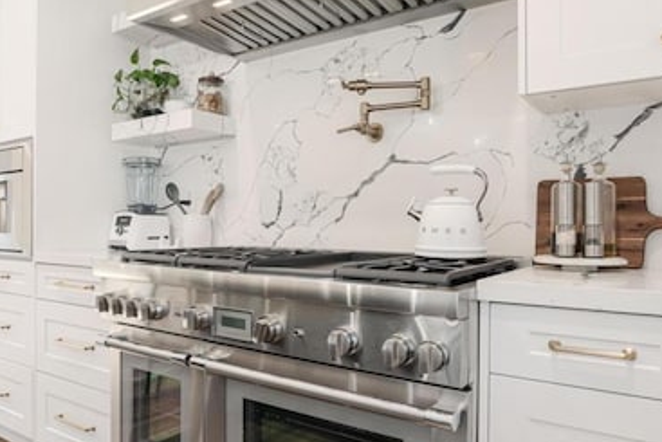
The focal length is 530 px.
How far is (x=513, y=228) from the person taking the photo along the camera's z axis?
1.78m

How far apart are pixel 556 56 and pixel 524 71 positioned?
0.27ft

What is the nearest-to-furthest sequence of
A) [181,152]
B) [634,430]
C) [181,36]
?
[634,430], [181,36], [181,152]

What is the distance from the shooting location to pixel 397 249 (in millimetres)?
1976

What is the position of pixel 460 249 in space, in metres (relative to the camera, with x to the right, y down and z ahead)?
(0.36, 0.08, 1.52)

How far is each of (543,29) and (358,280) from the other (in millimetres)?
801

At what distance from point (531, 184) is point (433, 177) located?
33cm

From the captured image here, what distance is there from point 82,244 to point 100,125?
0.60 m

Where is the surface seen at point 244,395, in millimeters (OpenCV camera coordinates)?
(-251, 501, 1501)

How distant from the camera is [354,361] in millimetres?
1289

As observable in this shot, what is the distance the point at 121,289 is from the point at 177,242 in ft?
2.66

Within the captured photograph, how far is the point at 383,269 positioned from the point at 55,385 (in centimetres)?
164

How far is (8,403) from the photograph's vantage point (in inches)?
93.8

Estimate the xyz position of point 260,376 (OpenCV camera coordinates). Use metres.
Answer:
(-0.19, 0.42, 1.43)

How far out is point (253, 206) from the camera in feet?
7.81

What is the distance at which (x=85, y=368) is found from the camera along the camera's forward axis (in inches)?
80.1

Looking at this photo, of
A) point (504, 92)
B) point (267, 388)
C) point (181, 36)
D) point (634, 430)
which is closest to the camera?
point (634, 430)

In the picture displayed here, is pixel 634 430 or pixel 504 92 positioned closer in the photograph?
pixel 634 430

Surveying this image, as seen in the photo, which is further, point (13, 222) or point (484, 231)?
point (13, 222)

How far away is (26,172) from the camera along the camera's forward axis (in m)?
2.33

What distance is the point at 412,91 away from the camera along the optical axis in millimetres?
1990

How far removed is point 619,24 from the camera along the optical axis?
1.31 m

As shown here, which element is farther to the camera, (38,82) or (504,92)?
(38,82)
